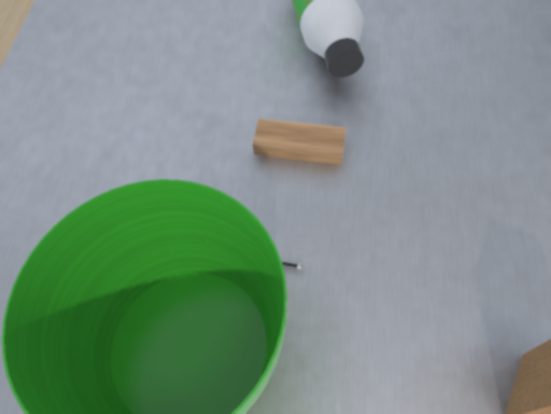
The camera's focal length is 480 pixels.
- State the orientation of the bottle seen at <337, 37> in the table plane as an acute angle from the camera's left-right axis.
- Around 79°
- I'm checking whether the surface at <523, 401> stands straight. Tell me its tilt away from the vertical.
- Around 0°
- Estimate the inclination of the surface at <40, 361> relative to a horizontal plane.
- Around 83°
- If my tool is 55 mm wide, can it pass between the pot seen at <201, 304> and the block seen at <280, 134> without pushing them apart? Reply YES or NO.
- YES
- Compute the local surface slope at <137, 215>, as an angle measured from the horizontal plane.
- Around 83°
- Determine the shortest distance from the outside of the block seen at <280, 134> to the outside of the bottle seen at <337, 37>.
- Around 49 mm
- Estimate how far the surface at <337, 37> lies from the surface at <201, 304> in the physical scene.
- Around 233 mm
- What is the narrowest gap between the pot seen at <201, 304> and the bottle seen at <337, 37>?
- Around 177 mm
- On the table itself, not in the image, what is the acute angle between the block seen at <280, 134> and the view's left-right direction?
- Around 10°
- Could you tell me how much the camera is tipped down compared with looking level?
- Around 61°
